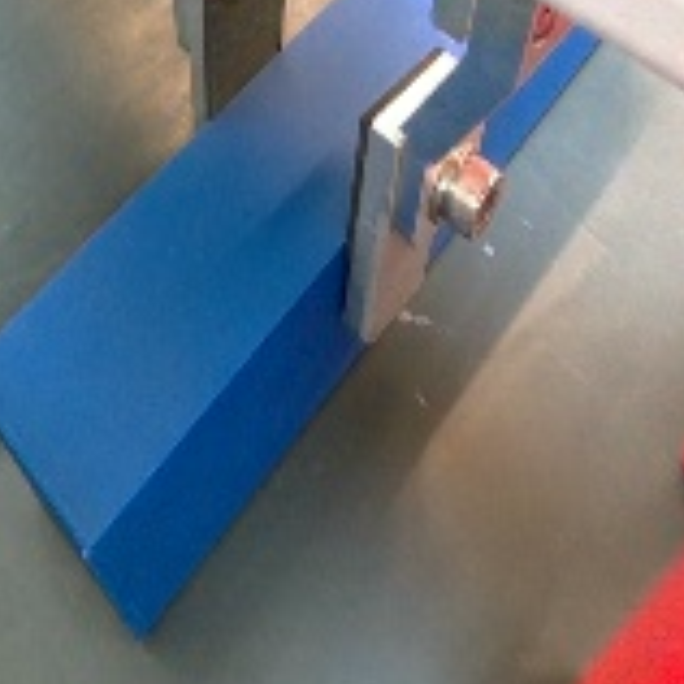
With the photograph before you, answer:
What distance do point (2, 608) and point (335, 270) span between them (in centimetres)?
8.8

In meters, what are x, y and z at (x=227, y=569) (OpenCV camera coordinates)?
(-0.024, 0.035, 0.139)

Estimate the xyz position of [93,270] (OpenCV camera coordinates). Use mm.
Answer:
(-52, -11, 137)

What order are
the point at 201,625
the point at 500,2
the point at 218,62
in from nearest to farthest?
the point at 500,2, the point at 201,625, the point at 218,62

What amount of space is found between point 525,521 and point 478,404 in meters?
0.022

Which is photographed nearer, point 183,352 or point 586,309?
point 183,352

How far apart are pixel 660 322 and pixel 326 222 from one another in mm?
83

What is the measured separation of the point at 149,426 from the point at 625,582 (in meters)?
0.097

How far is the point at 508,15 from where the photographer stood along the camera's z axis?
0.111 meters

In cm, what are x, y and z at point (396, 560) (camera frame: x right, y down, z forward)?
(1.1, 3.4, 14.1)

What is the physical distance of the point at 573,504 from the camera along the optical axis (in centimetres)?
14.8

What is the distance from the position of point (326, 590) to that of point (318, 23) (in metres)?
0.107

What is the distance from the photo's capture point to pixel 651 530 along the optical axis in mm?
147

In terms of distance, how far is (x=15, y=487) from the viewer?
144mm

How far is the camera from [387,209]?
0.130 meters

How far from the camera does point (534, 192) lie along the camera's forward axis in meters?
0.188

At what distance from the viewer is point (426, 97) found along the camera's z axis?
0.414 ft

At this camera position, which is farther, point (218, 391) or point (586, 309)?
point (586, 309)

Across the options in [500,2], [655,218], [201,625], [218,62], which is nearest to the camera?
[500,2]

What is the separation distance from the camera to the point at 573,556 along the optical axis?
0.143 meters

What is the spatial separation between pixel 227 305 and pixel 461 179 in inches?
1.91

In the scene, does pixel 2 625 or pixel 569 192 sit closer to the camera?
pixel 2 625

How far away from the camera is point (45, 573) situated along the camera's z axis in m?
0.136
